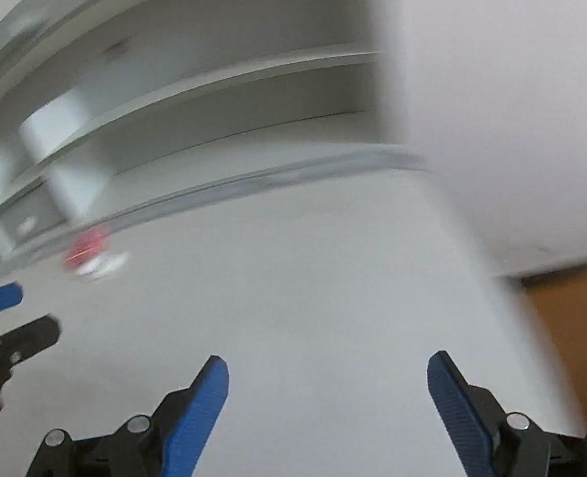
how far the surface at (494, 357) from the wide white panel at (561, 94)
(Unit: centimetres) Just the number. 68.5
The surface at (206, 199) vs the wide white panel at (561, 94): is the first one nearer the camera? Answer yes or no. yes
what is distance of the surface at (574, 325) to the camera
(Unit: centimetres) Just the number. 70.8
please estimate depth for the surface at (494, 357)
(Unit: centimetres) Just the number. 15.5
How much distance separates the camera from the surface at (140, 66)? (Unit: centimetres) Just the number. 42.5
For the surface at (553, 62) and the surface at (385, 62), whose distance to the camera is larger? surface at (553, 62)
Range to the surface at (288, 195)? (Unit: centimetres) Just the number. 33.5
